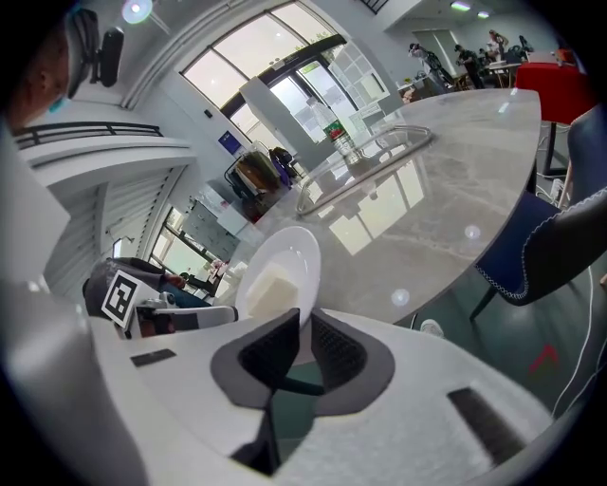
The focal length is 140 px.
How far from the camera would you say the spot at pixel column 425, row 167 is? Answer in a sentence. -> The distance between the lens and the spot at pixel column 425, row 167 is 16.7cm.
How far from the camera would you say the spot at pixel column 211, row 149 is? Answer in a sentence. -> The distance between the lens and the spot at pixel column 211, row 149 is 241.5cm.
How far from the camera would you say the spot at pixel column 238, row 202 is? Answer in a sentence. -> The distance between the lens and the spot at pixel column 238, row 202 is 280.6cm.
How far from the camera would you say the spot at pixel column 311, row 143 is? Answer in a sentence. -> The distance between the lens and the spot at pixel column 311, row 143 is 157.4cm.
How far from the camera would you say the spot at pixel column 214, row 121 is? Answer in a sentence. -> The distance between the lens and the spot at pixel column 214, row 121 is 215.8cm.
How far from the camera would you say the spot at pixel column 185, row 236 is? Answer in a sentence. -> The distance between the lens and the spot at pixel column 185, row 236 is 338.3cm.
